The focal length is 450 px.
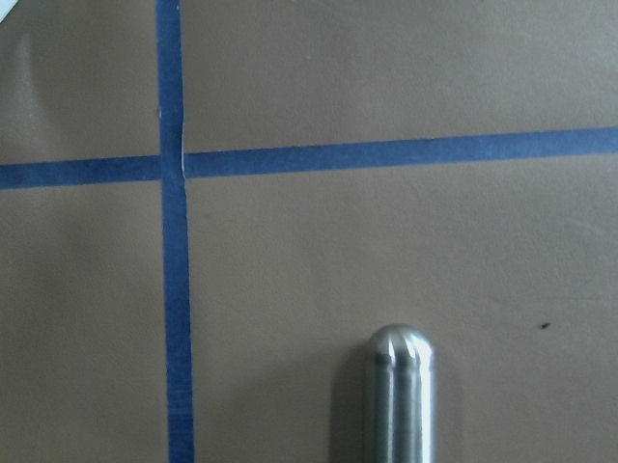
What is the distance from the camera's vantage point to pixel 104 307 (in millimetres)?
171

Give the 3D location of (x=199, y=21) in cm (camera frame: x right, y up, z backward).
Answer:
(-4.3, 8.4, -17.6)

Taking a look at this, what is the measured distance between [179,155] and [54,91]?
0.06m

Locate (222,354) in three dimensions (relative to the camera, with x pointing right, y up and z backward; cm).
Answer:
(-3.3, -4.5, -16.8)

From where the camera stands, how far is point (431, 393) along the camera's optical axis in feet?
0.49

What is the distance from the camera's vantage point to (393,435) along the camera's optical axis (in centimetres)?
14.9

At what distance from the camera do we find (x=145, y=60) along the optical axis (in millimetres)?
176

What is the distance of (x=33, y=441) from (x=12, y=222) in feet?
0.28

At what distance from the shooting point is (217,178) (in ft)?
0.57

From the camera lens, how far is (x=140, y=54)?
17.7cm

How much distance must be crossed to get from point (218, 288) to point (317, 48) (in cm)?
10.0

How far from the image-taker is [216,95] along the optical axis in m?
0.17

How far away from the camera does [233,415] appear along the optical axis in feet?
0.55

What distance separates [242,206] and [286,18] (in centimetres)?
7.6

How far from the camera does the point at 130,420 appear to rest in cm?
16.8

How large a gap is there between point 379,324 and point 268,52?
11.3 centimetres

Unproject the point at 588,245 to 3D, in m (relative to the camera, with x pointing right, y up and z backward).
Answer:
(0.103, -0.004, -0.165)

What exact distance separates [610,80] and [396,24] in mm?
83
